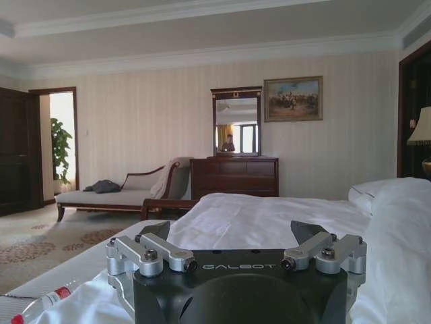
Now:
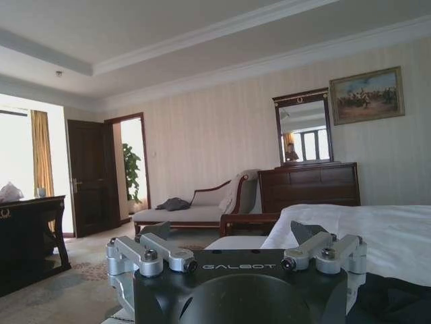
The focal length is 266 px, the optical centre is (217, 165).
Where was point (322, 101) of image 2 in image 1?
[255, 98]
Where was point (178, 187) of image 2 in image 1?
[109, 170]
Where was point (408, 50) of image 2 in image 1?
[330, 63]
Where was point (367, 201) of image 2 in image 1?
[285, 193]
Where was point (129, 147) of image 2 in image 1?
[59, 123]
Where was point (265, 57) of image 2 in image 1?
[207, 48]
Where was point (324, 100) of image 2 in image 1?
[257, 98]
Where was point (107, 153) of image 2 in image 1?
[31, 127]
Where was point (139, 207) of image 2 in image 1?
[68, 188]
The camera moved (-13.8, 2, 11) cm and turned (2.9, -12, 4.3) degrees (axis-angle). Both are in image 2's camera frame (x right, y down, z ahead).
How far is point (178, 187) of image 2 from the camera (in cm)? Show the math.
In image 1: (109, 170)
Lens distortion: small
With the camera's turn undone = (109, 170) rotated by (-2.9, 12, -4.3) degrees = (170, 188)
Parallax in x = 170 − 178 = -8 px, too small to triangulate
Estimated depth ≈ 445.1 cm
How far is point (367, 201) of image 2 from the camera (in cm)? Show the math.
In image 1: (285, 193)
Lens distortion: small
With the camera's turn undone = (285, 193) rotated by (-2.9, 12, -4.3) degrees = (352, 202)
Parallax in x = 352 − 367 = -15 px
Pixels from centre = 352 − 217 = 135 px
Depth = (focal length × move right − pixels from centre × move ahead) / parallax = (266 × (-13.8) − 135 × 11) / (-15) = (-3670.8 − 1485) / (-15) = -5155.8 / (-15) = 343.7 cm
